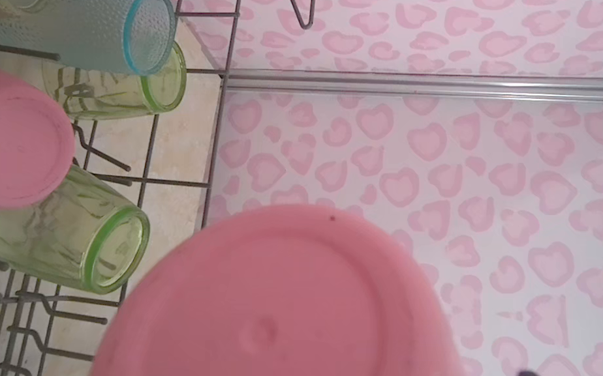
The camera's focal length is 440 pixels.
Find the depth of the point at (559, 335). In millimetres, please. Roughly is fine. Looks like 717 millimeters.
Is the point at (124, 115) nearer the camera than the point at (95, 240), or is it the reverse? The point at (95, 240) is the nearer one.
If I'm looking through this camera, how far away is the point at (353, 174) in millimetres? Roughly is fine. The point at (353, 174) sits about 826 millimeters away.
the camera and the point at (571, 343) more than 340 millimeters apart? Yes.
